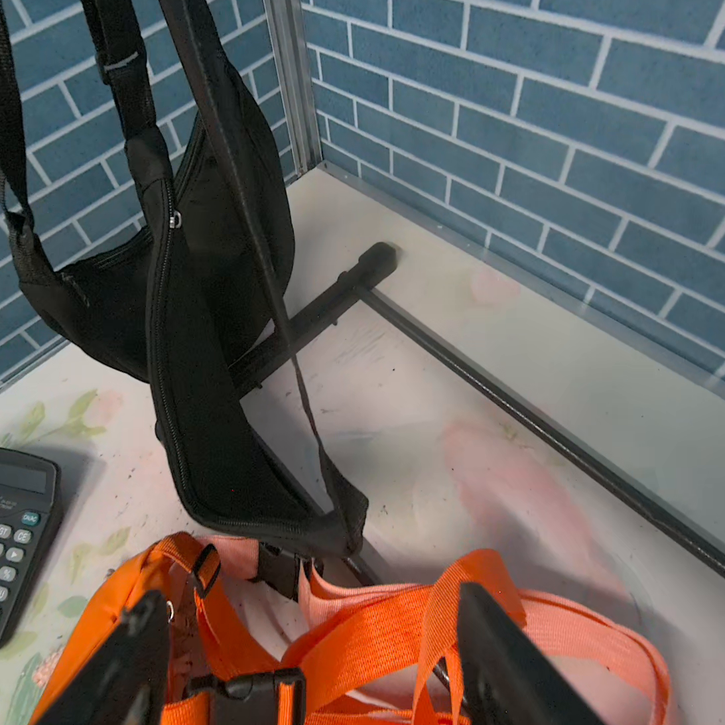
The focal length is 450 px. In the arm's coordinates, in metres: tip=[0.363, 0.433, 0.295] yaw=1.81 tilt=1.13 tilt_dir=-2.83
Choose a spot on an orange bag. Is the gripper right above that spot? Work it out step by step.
Orange bag: at (380, 629)
Spot straight below the gripper: (358, 685)
Gap right in the picture ≈ 0.016 m
Gap up in the picture ≈ 0.028 m
Picture right, in the arm's axes = (cos(yaw), sin(yaw)) = (cos(1.81), sin(1.81)) = (-0.237, 0.972)
Picture up, in the arm's axes = (-sin(yaw), cos(yaw)) = (-0.972, -0.237)
Move = gap right × picture right + gap up × picture up = 0.016 × (-0.237, 0.972) + 0.028 × (-0.972, -0.237) = (-0.031, 0.009) m
Target = tip + move = (0.363, 0.433) + (-0.031, 0.009) = (0.332, 0.442) m
Length of the move = √((-0.031)² + 0.009²) = 0.032 m
Lined up (within 0.02 m)? 0.032 ≥ 0.02, so no
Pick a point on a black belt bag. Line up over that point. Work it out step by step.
Black belt bag: at (163, 306)
Spot straight below the gripper: (358, 685)
Gap right in the picture ≈ -0.104 m
Gap up in the picture ≈ 0.175 m
Picture right, in the arm's axes = (cos(yaw), sin(yaw)) = (cos(1.81), sin(1.81)) = (-0.237, 0.972)
Picture up, in the arm's axes = (-sin(yaw), cos(yaw)) = (-0.972, -0.237)
Move = gap right × picture right + gap up × picture up = -0.104 × (-0.237, 0.972) + 0.175 × (-0.972, -0.237) = (-0.145, -0.143) m
Target = tip + move = (0.363, 0.433) + (-0.145, -0.143) = (0.218, 0.290) m
Length of the move = √((-0.145)² + (-0.143)²) = 0.204 m
Lined up already (within 0.02 m)? 0.204 ≥ 0.02, so no
